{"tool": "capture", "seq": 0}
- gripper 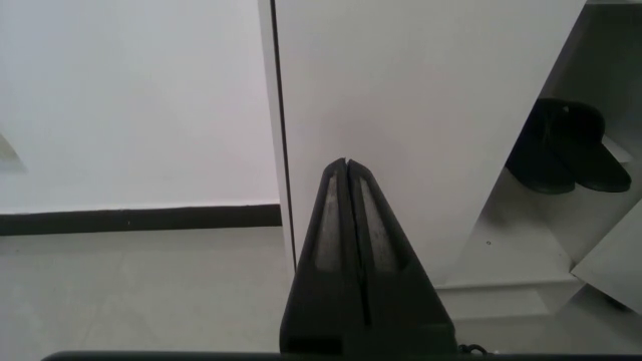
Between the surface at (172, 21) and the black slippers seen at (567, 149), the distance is 559mm.
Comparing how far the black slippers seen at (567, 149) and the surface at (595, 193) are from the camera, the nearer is the black slippers seen at (567, 149).
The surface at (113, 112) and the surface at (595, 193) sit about 773mm from each other.
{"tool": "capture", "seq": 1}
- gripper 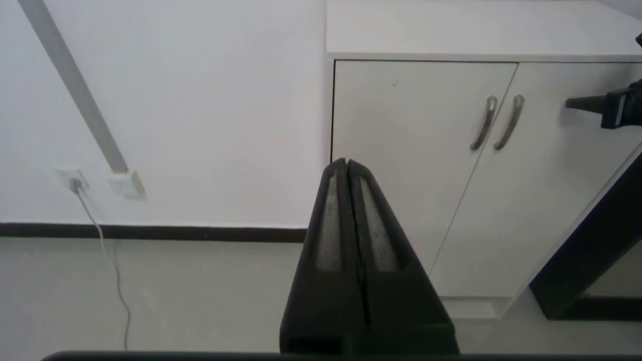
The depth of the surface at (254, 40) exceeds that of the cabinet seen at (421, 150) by 160mm.
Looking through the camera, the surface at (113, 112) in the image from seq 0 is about 560mm away.
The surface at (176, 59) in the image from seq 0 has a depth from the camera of 503mm.
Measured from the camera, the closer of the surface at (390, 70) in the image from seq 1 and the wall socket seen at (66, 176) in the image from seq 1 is the surface at (390, 70) in the image from seq 1.
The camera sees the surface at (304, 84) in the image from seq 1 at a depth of 710mm.
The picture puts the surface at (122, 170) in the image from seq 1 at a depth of 873mm.
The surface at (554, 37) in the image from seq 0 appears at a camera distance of 246mm.
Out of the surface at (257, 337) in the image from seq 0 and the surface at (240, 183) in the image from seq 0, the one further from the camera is the surface at (240, 183) in the image from seq 0.
